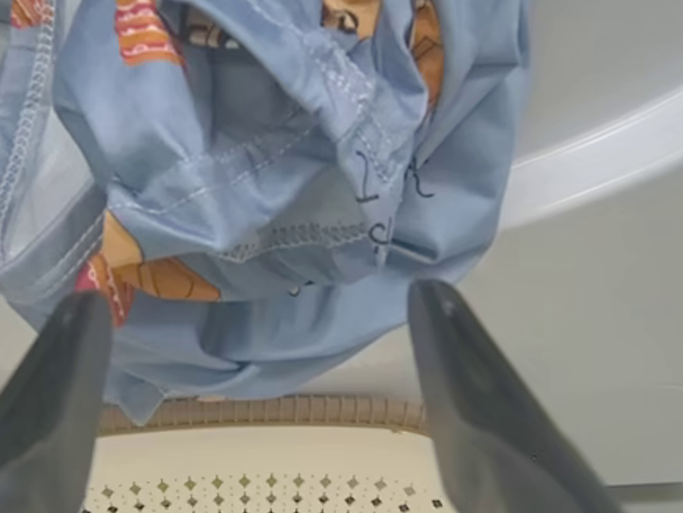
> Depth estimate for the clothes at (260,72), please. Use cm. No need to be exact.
I'd estimate 15 cm.
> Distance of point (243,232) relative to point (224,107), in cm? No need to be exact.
Looks like 3 cm.
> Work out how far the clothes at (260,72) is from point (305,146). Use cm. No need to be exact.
Estimated: 2 cm.
